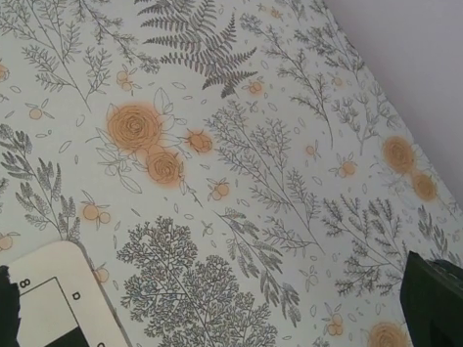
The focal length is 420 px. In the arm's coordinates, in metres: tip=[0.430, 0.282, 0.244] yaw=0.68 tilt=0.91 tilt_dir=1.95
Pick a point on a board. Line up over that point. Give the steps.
Board: at (71, 337)
Where the gripper would land: (108, 310)
Offset right in the picture ≈ -0.023 m
Offset up in the picture ≈ -0.017 m
Picture right, in the arm's axes = (cos(yaw), sin(yaw)) = (cos(0.68), sin(0.68)) = (0.778, 0.629)
Picture up, in the arm's axes = (-sin(yaw), cos(yaw)) = (-0.629, 0.778)
Move = offset right · picture right + offset up · picture up = -0.023 · (0.778, 0.629) + (-0.017) · (-0.629, 0.778) = (-0.007, -0.028) m
Goal = tip + move = (0.430, 0.282) + (-0.007, -0.028) = (0.423, 0.254) m
Distance to move = √((-0.007)² + (-0.028)²) = 0.029 m
Already lined up (within 0.02 m)? 0.029 ≥ 0.02, so no
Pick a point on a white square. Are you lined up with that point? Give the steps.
White square: at (48, 321)
Where the gripper would land: (108, 310)
Offset right in the picture ≈ -0.039 m
Offset up in the picture ≈ -0.007 m
Picture right, in the arm's axes = (cos(yaw), sin(yaw)) = (cos(0.68), sin(0.68)) = (0.778, 0.629)
Picture up, in the arm's axes = (-sin(yaw), cos(yaw)) = (-0.629, 0.778)
Move = offset right · picture right + offset up · picture up = -0.039 · (0.778, 0.629) + (-0.007) · (-0.629, 0.778) = (-0.026, -0.030) m
Goal = tip + move = (0.430, 0.282) + (-0.026, -0.030) = (0.404, 0.252) m
Distance to move = √((-0.026)² + (-0.030)²) = 0.040 m
Lined up (within 0.02 m)? 0.040 ≥ 0.02, so no
